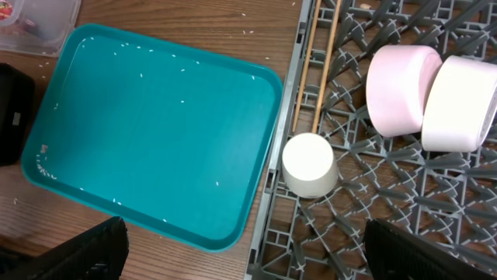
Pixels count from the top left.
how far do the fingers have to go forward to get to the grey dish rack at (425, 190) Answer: 229 millimetres
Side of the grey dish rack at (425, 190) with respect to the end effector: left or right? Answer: right
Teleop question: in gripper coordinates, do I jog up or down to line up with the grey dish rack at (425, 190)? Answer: down
